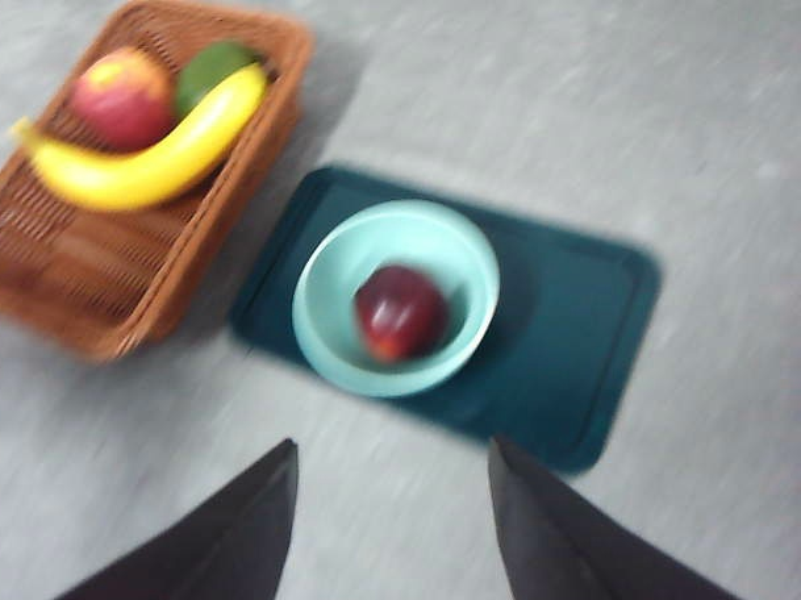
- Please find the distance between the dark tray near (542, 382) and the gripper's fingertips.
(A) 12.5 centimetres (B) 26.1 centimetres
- B
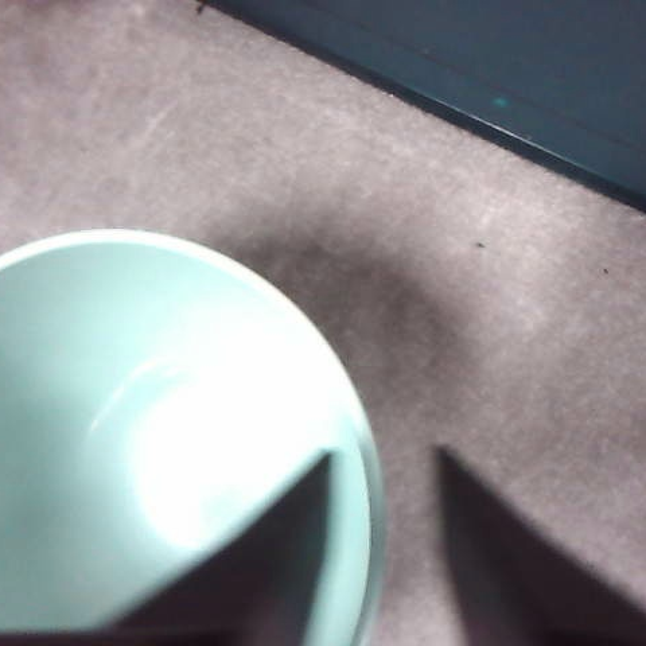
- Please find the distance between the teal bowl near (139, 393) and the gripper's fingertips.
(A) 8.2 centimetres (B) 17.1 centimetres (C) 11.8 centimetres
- A
